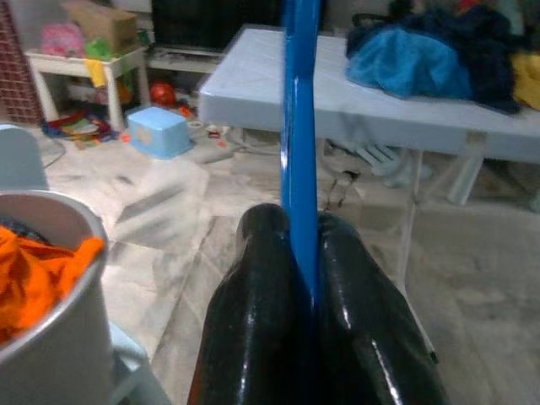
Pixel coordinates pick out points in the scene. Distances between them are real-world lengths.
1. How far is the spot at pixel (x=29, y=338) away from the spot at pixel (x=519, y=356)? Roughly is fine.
122 centimetres
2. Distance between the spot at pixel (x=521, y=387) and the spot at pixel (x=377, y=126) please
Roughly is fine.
93 centimetres
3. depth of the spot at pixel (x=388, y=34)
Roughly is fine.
54 centimetres
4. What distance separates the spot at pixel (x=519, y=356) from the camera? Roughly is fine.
101 centimetres
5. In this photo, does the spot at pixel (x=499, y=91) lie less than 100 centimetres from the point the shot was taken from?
Yes
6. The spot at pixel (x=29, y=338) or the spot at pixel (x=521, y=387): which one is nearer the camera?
The spot at pixel (x=29, y=338)
